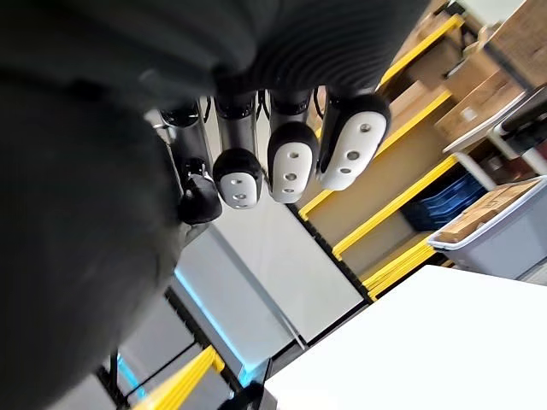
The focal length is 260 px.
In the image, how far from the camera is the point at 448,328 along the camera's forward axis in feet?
0.598

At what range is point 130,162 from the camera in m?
0.062

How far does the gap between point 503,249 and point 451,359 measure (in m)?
1.286

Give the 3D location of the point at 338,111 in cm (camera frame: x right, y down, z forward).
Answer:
(2.4, -3.3, 8.1)

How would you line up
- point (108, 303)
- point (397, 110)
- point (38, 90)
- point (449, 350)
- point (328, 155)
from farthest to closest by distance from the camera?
1. point (397, 110)
2. point (449, 350)
3. point (328, 155)
4. point (108, 303)
5. point (38, 90)

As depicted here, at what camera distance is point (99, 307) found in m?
0.065

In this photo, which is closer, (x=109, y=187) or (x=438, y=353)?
(x=109, y=187)

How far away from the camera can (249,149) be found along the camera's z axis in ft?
0.365

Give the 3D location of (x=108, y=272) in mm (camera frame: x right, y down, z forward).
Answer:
(-40, 15, 66)

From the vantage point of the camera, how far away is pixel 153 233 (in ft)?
0.239

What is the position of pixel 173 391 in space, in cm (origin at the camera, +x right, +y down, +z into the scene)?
(-23.8, 46.4, 67.1)

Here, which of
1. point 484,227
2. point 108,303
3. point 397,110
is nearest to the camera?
point 108,303

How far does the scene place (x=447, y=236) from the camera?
51.14 inches

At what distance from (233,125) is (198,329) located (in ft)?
3.172

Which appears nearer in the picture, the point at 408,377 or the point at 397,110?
the point at 408,377

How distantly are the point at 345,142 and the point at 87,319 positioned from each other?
9.2 centimetres

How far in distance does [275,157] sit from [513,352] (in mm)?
155

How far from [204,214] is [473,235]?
137.4cm

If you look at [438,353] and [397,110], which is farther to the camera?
[397,110]

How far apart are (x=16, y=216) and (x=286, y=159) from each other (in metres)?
0.078

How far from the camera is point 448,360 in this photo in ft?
0.519

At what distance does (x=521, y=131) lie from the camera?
39.48 inches

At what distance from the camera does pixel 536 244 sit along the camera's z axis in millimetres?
1043
